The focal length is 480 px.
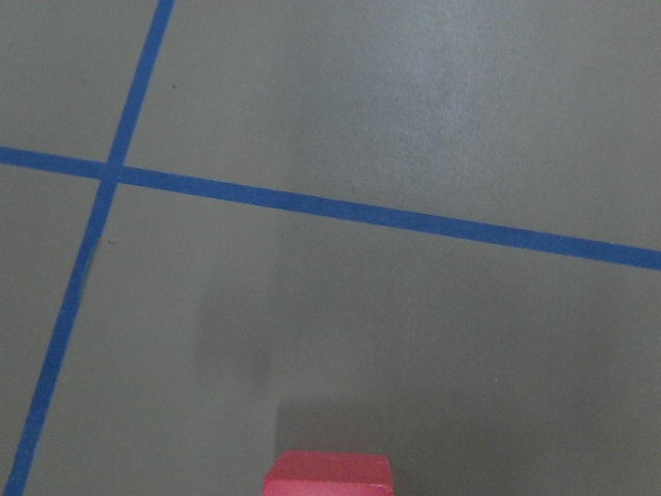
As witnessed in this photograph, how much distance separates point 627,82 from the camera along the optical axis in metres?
0.26

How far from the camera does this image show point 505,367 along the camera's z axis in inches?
9.19

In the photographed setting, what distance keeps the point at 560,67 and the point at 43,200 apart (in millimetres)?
294

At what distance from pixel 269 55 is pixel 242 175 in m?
0.07

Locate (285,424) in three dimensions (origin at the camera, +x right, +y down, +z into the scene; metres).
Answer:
(-0.022, 0.087, 0.233)

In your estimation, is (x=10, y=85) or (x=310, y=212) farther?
(x=10, y=85)

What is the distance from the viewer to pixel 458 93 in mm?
263

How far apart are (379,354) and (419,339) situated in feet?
0.07

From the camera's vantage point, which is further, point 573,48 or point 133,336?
point 573,48

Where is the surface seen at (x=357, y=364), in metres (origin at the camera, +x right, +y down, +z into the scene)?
(0.014, 0.059, 0.237)

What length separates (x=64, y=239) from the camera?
25.6 cm

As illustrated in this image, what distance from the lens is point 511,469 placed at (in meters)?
0.22

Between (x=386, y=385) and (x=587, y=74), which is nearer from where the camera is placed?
(x=386, y=385)

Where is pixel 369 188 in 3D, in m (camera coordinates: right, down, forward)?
(0.021, -0.031, 0.255)

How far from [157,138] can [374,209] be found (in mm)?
127

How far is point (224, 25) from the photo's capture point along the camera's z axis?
0.28 meters

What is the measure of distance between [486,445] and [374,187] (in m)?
0.14

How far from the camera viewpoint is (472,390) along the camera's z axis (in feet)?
0.76

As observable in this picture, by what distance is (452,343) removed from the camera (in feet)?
0.78

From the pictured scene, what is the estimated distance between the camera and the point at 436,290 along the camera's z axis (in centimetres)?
24.3

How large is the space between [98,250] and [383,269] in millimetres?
152
